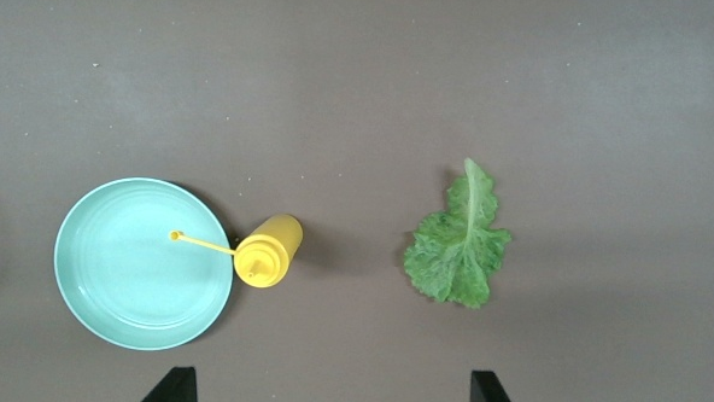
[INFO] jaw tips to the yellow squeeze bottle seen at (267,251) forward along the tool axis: 23.5 cm
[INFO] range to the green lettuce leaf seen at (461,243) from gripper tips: 38.4 cm
